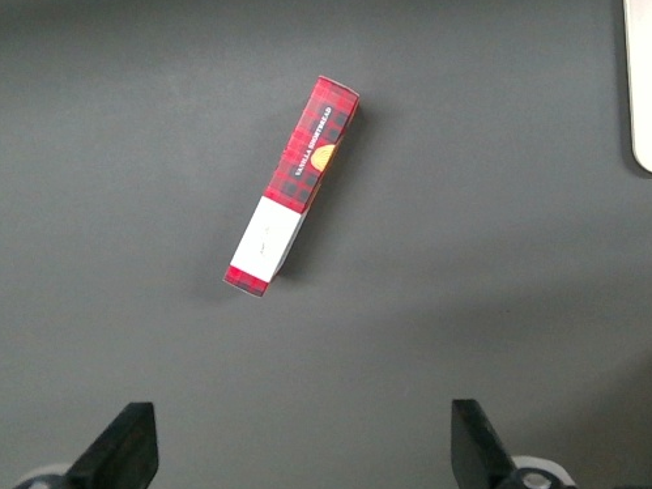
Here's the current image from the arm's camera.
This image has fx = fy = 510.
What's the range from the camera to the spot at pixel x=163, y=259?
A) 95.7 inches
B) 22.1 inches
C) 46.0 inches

B

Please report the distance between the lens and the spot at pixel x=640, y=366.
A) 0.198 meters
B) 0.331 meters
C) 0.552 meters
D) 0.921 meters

C

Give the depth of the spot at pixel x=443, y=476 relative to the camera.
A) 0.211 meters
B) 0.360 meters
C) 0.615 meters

C

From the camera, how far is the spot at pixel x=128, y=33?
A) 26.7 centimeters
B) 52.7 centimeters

B

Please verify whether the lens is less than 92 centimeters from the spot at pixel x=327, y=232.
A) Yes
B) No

A

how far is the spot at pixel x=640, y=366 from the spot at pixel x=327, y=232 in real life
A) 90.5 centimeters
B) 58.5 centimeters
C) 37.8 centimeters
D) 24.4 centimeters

C

